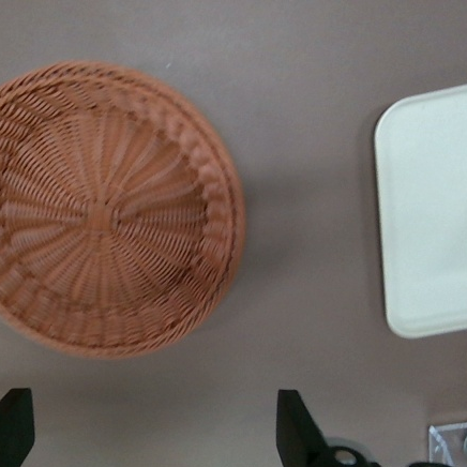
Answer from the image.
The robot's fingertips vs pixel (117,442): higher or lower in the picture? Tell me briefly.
In the picture, the robot's fingertips appear higher than pixel (117,442).

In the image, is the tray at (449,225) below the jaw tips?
No.

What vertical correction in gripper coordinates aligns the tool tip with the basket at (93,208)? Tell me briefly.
It's 6.3 cm up.

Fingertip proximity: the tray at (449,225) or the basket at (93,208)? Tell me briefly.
The basket is closer.

